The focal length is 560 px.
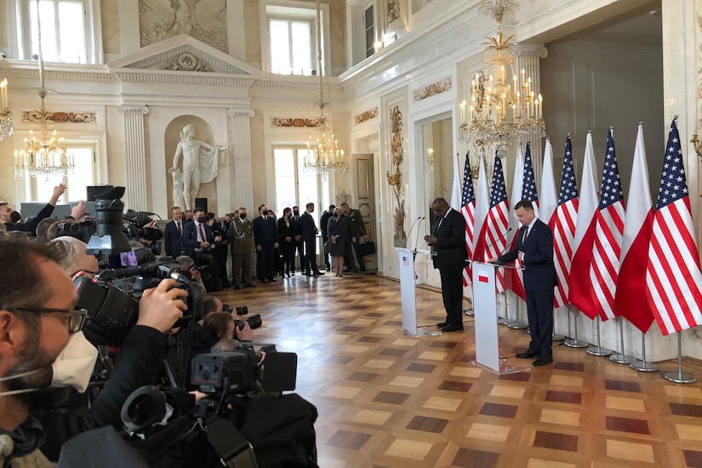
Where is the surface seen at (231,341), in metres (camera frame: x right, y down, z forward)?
(-0.37, 0.34, 1.77)

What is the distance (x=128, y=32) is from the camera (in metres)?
12.0

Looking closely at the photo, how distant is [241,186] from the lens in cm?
1283

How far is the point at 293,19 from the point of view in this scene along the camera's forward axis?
13695 millimetres

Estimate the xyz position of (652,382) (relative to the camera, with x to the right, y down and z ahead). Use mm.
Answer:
(2551, 1257, 4762)

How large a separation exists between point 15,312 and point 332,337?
19.4 ft

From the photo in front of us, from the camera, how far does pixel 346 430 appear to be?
13.3 feet

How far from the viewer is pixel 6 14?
440 inches

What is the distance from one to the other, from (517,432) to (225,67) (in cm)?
1079

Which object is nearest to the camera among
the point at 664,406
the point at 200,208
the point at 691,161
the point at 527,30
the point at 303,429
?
the point at 303,429

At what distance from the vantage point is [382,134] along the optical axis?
38.1 ft

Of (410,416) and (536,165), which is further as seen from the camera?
(536,165)

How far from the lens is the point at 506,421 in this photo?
4.05 m

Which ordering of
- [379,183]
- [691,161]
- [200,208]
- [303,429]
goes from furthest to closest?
1. [379,183]
2. [200,208]
3. [691,161]
4. [303,429]

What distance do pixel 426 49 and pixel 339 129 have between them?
4.40 m

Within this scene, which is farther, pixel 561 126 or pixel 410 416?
pixel 561 126

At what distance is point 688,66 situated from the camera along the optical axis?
5.27 meters

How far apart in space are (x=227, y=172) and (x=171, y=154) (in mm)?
1292

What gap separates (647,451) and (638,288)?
2.03m

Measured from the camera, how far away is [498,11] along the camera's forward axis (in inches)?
275

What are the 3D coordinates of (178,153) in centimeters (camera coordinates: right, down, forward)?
(-376, -175, 1223)

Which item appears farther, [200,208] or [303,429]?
[200,208]

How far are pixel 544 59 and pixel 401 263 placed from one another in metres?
3.54
